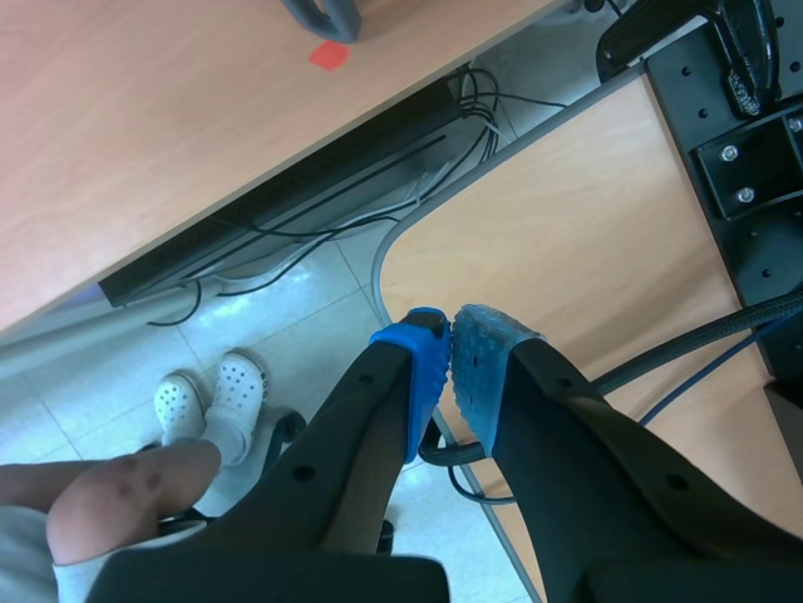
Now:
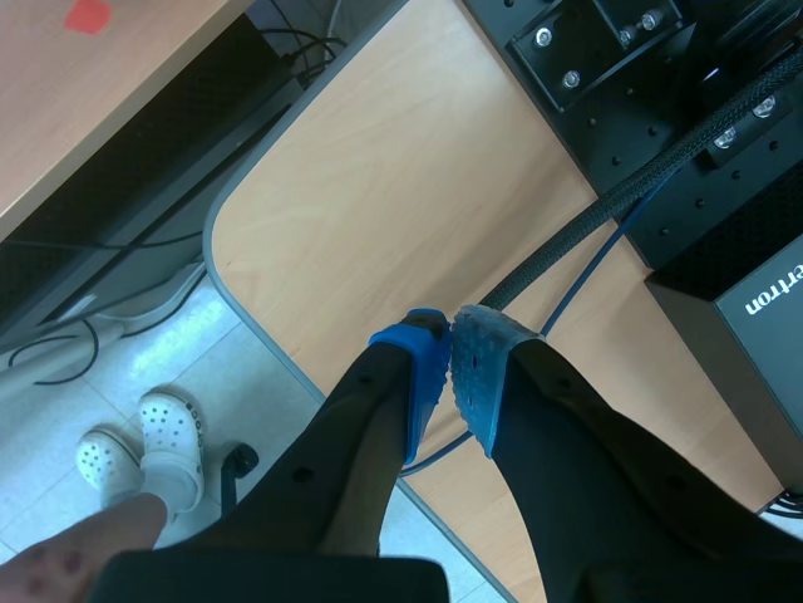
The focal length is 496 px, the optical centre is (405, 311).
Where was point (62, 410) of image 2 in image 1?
[151, 347]
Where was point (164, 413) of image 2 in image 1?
[241, 375]
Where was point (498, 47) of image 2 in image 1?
[682, 150]
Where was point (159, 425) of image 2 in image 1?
[233, 384]
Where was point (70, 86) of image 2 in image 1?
[298, 108]
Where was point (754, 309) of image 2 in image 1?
out of view
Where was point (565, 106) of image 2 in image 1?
[732, 216]
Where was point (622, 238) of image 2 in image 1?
[754, 343]
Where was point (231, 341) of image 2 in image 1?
[314, 322]
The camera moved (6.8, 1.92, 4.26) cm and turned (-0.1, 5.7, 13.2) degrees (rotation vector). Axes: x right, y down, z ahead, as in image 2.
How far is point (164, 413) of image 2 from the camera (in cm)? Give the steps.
Same point in image 1: (241, 375)
Lens distortion: small
With the camera's turn undone = (241, 375) rotated by (0.1, -5.7, -13.2) degrees = (205, 419)
Shift in x = 205 - 164 = 41 px
Pixels from centre = 205 - 405 = -200 px
Depth = (focal length × move right - pixels from centre × move ahead) / shift = (496 × 6.8 - (-200) × 4.26) / 41 = (3372.8 - (-852)) / 41 = 4224.8 / 41 = 103.0 cm
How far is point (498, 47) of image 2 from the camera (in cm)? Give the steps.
Same point in image 1: (682, 150)
Lens distortion: small
With the camera's turn undone = (682, 150) rotated by (0.1, -5.7, -13.2) degrees = (580, 105)
Shift in x = 580 - 498 = 82 px
Pixels from centre = 580 - 405 = 175 px
Depth = (focal length × move right - pixels from centre × move ahead) / shift = (496 × 6.8 - 175 × 4.26) / 82 = (3372.8 - 745.5) / 82 = 2627.3 / 82 = 32.0 cm
